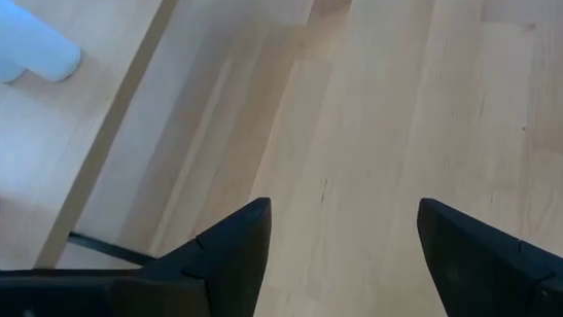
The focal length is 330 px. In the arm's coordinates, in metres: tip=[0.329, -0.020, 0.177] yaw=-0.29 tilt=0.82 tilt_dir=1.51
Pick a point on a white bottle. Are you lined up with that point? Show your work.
White bottle: pixel (28, 42)
Spot straight below the gripper: (382, 279)
Gap right in the picture ~ -0.207 m
Gap up in the picture ~ 0.137 m
Picture right, in the arm's axes = (cos(yaw), sin(yaw)) = (cos(-0.29), sin(-0.29)) = (0.958, -0.286)
Picture up, in the arm's axes = (-sin(yaw), cos(yaw)) = (0.286, 0.958)
Move = gap right * picture right + gap up * picture up = -0.207 * (0.958, -0.286) + 0.137 * (0.286, 0.958) = (-0.159, 0.190) m
Target = tip + move = (0.329, -0.020) + (-0.159, 0.190) = (0.170, 0.170) m
Distance to move = sqrt((-0.159)**2 + 0.190**2) = 0.248 m
Lined up (within 0.02 m)? 0.248 >= 0.02, so no
